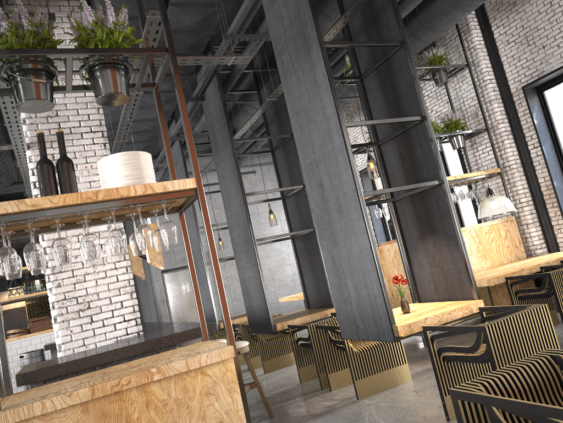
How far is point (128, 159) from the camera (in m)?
3.07
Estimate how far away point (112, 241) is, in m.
3.00
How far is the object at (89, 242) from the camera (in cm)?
299.1
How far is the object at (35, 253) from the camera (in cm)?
286.8
